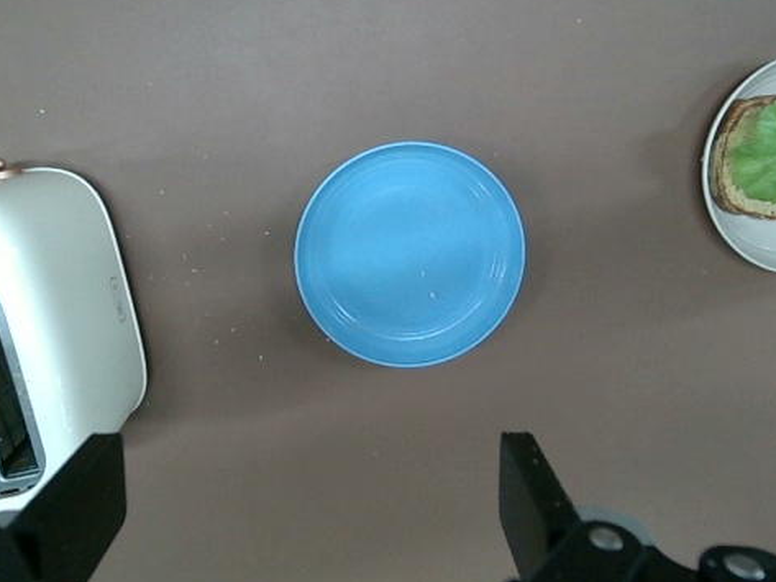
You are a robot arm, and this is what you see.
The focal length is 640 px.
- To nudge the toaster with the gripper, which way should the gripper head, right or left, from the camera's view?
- left
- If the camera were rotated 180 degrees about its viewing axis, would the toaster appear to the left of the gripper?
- no
